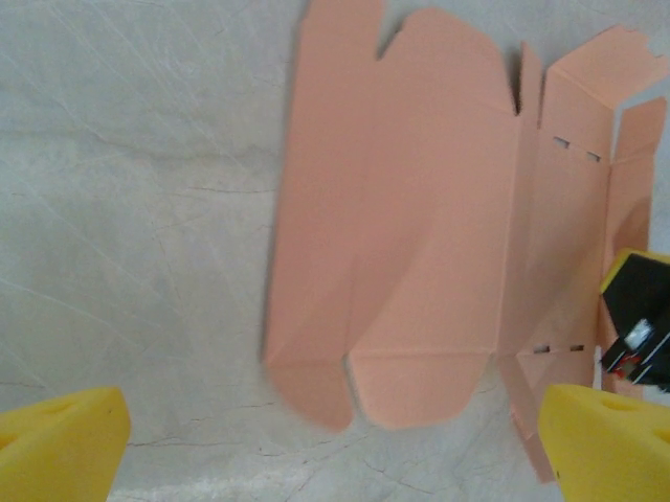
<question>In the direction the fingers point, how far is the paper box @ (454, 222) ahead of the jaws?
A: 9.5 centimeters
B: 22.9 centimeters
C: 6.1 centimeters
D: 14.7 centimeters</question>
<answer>D</answer>
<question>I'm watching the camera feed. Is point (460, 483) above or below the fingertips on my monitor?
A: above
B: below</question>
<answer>B</answer>
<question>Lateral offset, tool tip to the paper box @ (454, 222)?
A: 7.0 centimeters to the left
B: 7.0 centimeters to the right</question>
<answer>B</answer>
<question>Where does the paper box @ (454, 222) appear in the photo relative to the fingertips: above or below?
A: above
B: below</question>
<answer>A</answer>
